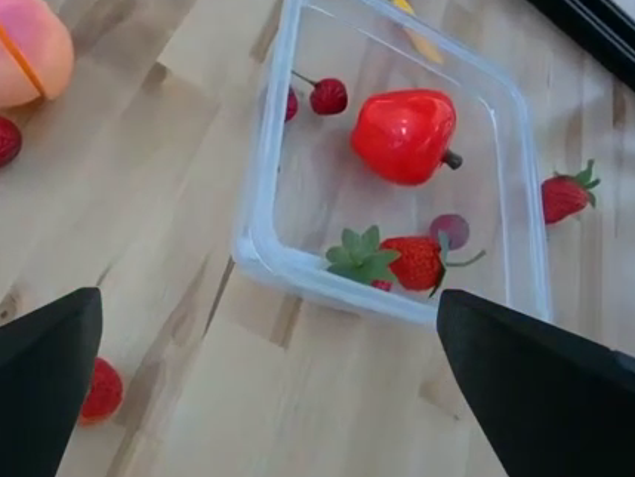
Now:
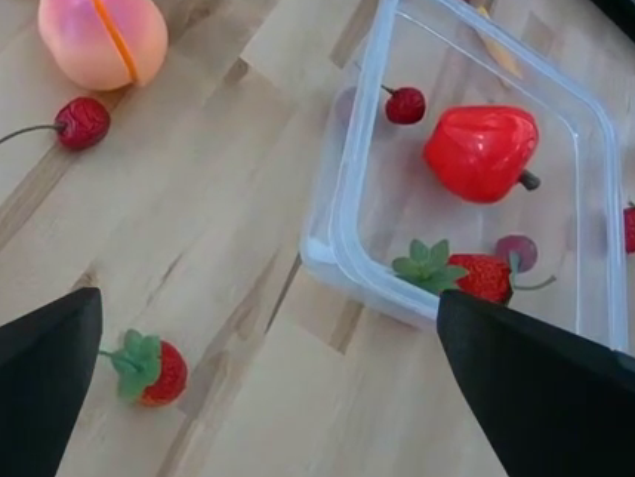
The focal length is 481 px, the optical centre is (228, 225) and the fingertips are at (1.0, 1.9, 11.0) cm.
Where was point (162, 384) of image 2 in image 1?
[96, 400]
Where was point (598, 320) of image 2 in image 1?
[526, 291]
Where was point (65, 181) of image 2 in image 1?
out of view
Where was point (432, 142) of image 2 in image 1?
[357, 130]
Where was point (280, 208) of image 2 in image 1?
[209, 210]
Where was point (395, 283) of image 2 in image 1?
[321, 276]
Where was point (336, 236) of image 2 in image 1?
[255, 235]
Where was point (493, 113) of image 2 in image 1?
[413, 97]
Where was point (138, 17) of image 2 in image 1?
[38, 31]
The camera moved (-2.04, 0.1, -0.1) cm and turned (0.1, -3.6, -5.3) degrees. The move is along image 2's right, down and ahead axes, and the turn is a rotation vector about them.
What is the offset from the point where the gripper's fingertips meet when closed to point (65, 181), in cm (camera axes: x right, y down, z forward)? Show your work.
In image 1: out of view, so can't triangulate
Estimated depth: about 21.4 cm
Right of the camera = (x - centre x) * depth / focal length = (65 - 228) * 21.4 / 481 = -7.3 cm
Down from the camera = (y - centre y) * depth / focal length = (181 - 225) * 21.4 / 481 = -2.0 cm
Offset = (right, down, depth) - fingertips = (-7.3, -2.0, 21.4) - (1.0, 1.9, 11.0) = (-8.3, -3.9, 10.4) cm
Between the fingers? no
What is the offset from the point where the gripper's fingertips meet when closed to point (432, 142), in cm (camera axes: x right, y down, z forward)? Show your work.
In image 1: (357, 130)
Lens distortion: small
With the camera's turn undone = (357, 130) rotated by (-0.1, 3.6, 5.3) degrees = (398, 143)
Disparity in x = 398 - 432 = -34 px
Pixels from centre = 398 - 228 = 170 px
Depth = (focal length * move right - pixels from centre * move ahead) / disparity = (481 * (-2.04) - 170 * (-0.1)) / (-34) = (-981.24 - (-17)) / (-34) = -964.24 / (-34) = 28.4 cm
Right of the camera = (x - centre x) * depth / focal length = (432 - 228) * 28.4 / 481 = 12.0 cm
Down from the camera = (y - centre y) * depth / focal length = (142 - 225) * 28.4 / 481 = -4.9 cm
Offset = (right, down, depth) - fingertips = (12.0, -4.9, 28.4) - (1.0, 1.9, 11.0) = (11.0, -6.8, 17.4) cm
Between the fingers? no
